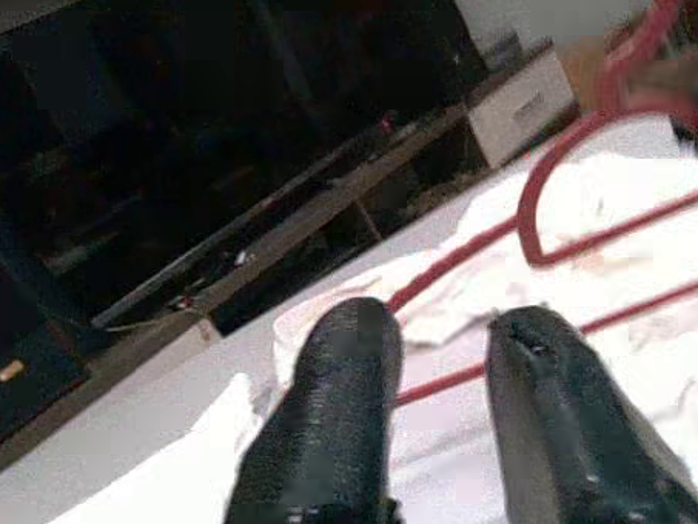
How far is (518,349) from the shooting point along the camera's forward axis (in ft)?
0.28

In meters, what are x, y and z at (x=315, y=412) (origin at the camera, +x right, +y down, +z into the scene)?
(-0.004, 0.017, 0.070)

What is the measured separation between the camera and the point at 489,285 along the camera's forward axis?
1.559ft

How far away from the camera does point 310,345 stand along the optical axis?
0.09 metres

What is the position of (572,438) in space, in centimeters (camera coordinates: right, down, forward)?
(2.4, 1.9, 6.5)

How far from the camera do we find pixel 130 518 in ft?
1.58

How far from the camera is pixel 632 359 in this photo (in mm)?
306

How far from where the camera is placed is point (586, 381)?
0.07 metres

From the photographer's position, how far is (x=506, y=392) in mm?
88

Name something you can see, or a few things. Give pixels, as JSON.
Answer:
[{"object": "red hanger", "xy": [614, 144]}]

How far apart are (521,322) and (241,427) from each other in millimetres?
437

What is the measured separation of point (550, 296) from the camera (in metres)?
0.42
